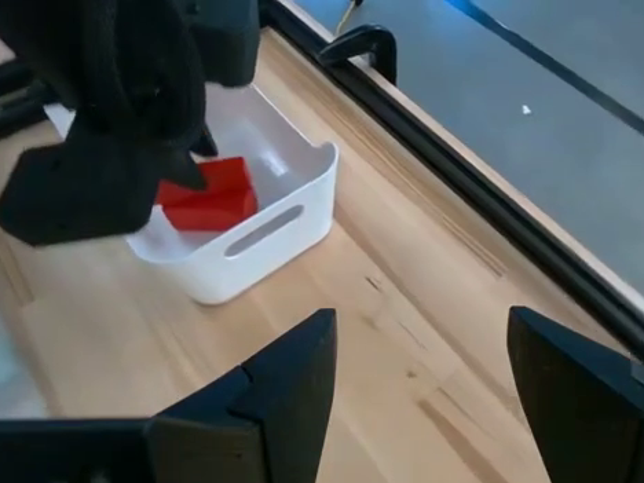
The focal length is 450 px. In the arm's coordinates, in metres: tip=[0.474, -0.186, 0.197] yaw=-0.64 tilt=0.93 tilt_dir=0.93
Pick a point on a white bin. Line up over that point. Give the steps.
White bin: pixel (216, 262)
Going straight down, the gripper lands at: (402, 454)
Offset right in the picture: about -0.114 m
Offset up in the picture: about 0.098 m
Picture right, in the arm's axes = (cos(yaw), sin(yaw)) = (cos(-0.64), sin(-0.64)) = (0.802, -0.597)
Picture up, in the arm's axes = (-sin(yaw), cos(yaw)) = (0.597, 0.802)
Move = offset right * picture right + offset up * picture up = -0.114 * (0.802, -0.597) + 0.098 * (0.597, 0.802) = (-0.033, 0.147) m
Target = tip + move = (0.474, -0.186) + (-0.033, 0.147) = (0.441, -0.039) m
Distance to move = sqrt((-0.033)^2 + 0.147^2) = 0.151 m
Already lined up (within 0.02 m)? 0.151 >= 0.02, so no
